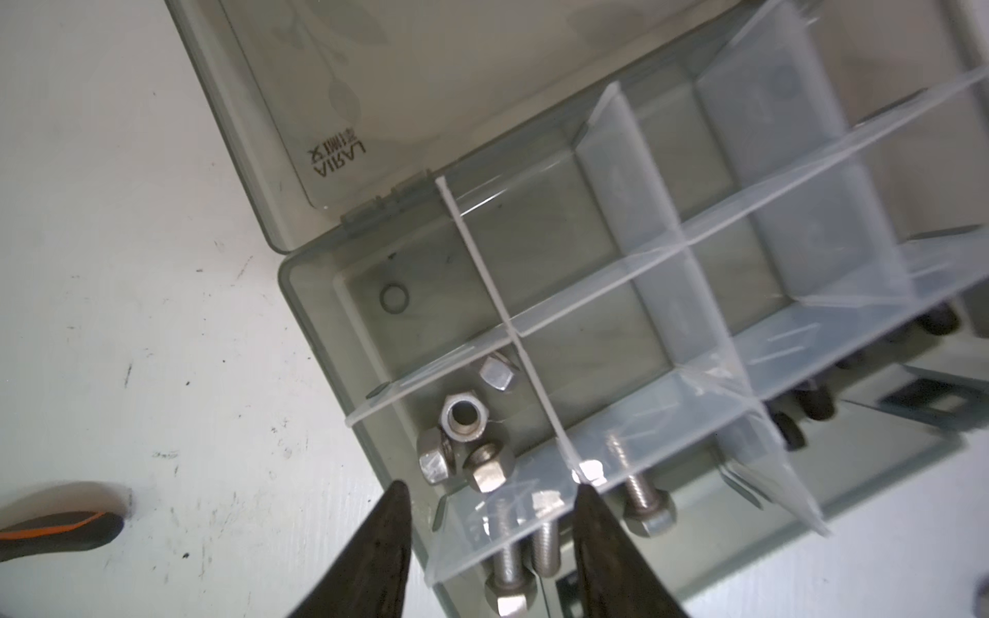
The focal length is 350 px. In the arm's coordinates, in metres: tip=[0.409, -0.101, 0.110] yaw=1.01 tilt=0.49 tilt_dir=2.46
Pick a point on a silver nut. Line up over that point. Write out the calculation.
Silver nut: pixel (489, 466)
Where the gripper would land: (484, 418)
Offset right in the image ~ 0.002 m
Offset up in the image ~ -0.019 m
Image right, in the arm's axes = (cos(yaw), sin(yaw)) = (cos(1.01), sin(1.01)) = (0.532, 0.847)
Image up, in the arm's axes = (-sin(yaw), cos(yaw)) = (-0.847, 0.532)
Move = offset right * image right + offset up * image up = 0.002 * (0.532, 0.847) + (-0.019) * (-0.847, 0.532) = (0.017, -0.008) m
New position = tip + move = (0.409, -0.101) + (0.017, -0.008) = (0.426, -0.109) m
Length of the move = sqrt(0.017**2 + (-0.008)**2) = 0.019 m
Already lined up (within 0.02 m)? 0.019 < 0.02, so yes
